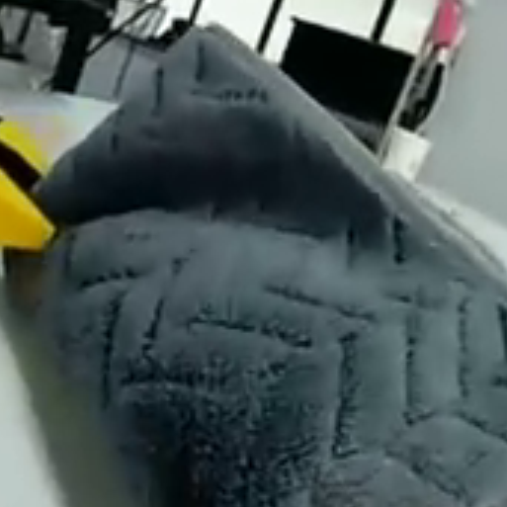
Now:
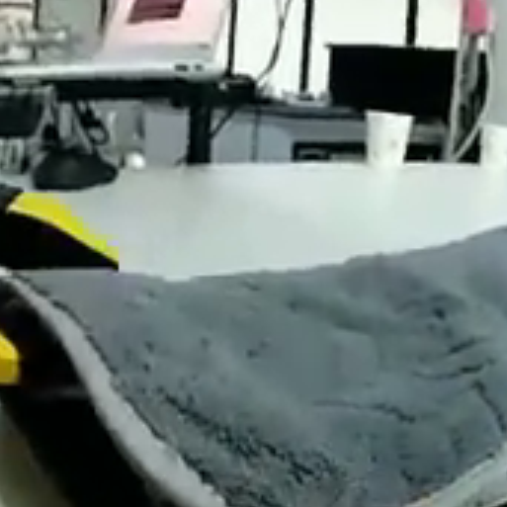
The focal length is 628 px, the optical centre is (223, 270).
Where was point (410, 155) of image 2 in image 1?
hidden
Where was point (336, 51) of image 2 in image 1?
[299, 26]
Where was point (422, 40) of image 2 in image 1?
[386, 37]
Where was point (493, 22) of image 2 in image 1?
[461, 38]
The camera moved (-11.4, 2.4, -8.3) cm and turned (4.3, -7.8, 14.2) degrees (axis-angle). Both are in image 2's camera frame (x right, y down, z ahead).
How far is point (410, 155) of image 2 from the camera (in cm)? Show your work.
Same point in image 1: hidden, so can't triangulate
Depth by eye ~ 279.8 cm
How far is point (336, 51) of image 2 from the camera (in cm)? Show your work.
Same point in image 1: (299, 26)
Lens distortion: too large to triangulate
Depth by eye ~ 396.7 cm
